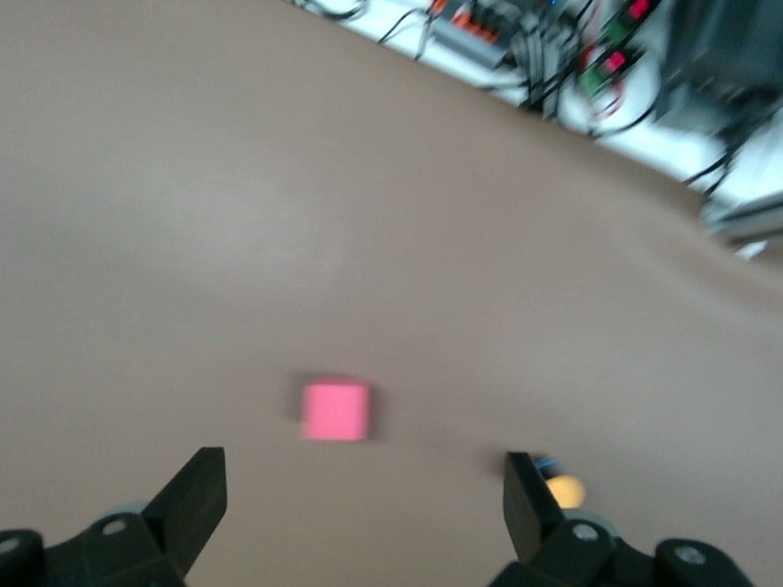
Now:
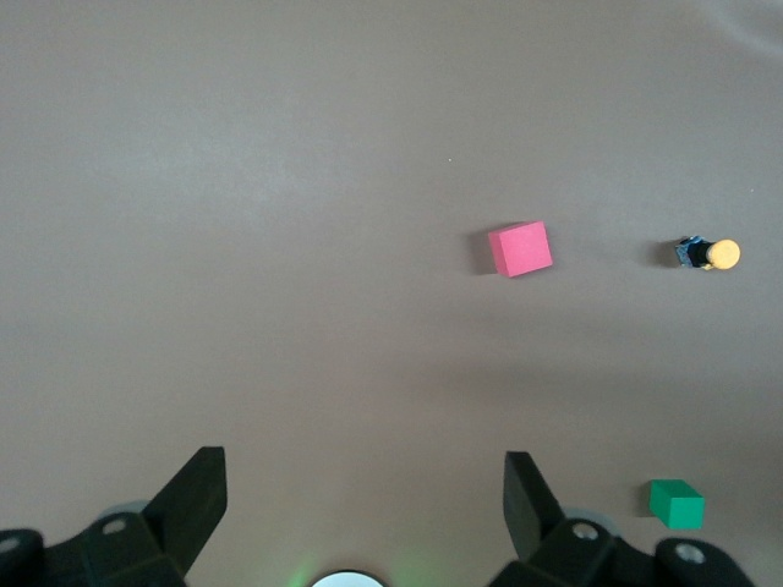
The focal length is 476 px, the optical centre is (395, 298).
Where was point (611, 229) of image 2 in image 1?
[448, 419]
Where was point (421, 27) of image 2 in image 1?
[306, 144]
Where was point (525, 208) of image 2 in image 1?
[358, 364]
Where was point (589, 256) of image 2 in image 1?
[414, 441]
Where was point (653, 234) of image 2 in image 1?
[495, 441]
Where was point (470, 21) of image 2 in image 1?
[358, 154]
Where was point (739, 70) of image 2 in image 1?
[629, 294]
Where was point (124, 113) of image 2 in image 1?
out of view
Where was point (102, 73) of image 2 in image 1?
out of view
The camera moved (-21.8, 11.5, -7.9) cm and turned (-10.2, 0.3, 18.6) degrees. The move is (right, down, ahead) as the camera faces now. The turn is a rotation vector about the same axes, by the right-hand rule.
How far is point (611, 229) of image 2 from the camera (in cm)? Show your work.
Same point in image 1: (448, 419)
Lens distortion: small
With the camera's turn undone = (448, 419) rotated by (10.2, -0.3, -18.6) degrees = (466, 311)
Disparity in x = 466 − 611 = -145 px
Pixels from centre = 466 − 395 = 71 px
Depth = (focal length × move right − pixels from centre × move ahead) / disparity = (476 × (-21.8) − 71 × (-7.9)) / (-145) = (-10376.8 − (-560.9)) / (-145) = -9815.9 / (-145) = 67.7 cm
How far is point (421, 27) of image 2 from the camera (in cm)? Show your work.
Same point in image 1: (306, 144)
Lens distortion: small
With the camera's turn undone = (306, 144) rotated by (10.2, -0.3, -18.6) degrees = (235, 86)
Disparity in x = 235 − 421 = -186 px
Pixels from centre = 235 − 395 = -160 px
Depth = (focal length × move right − pixels from centre × move ahead) / disparity = (476 × (-21.8) − (-160) × (-7.9)) / (-186) = (-10376.8 − 1264) / (-186) = -11640.8 / (-186) = 62.6 cm
